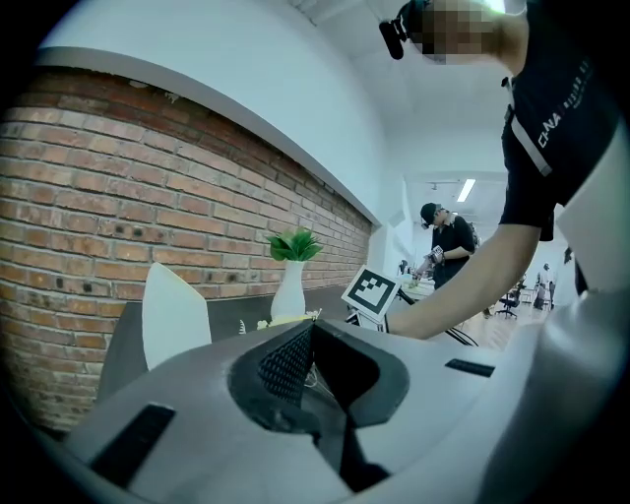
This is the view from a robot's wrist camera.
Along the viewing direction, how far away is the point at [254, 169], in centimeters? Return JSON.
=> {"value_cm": 56.7}
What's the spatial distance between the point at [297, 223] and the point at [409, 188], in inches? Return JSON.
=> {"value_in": 144.1}
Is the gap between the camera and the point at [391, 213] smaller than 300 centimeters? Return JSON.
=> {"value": true}
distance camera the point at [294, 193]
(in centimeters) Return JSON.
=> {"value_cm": 75.9}
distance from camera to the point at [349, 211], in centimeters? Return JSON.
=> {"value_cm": 125.9}
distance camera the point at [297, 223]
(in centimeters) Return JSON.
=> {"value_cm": 79.9}
